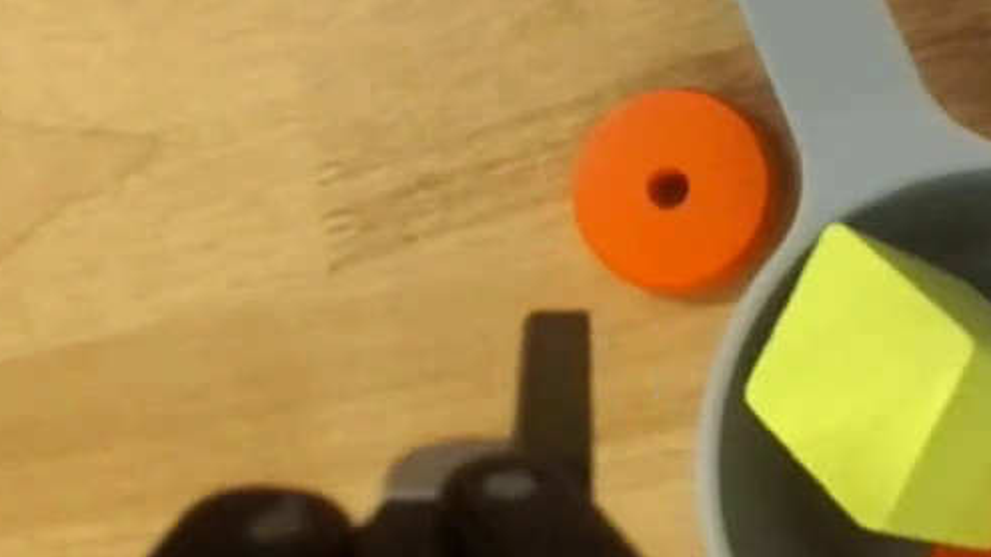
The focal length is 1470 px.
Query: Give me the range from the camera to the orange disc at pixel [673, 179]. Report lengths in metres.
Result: 0.265 metres.
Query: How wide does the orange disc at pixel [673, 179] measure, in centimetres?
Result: 3.6 centimetres.
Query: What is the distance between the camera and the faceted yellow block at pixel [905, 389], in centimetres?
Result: 19.2 centimetres.
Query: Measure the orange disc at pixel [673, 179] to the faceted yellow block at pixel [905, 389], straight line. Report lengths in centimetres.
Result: 8.3 centimetres.
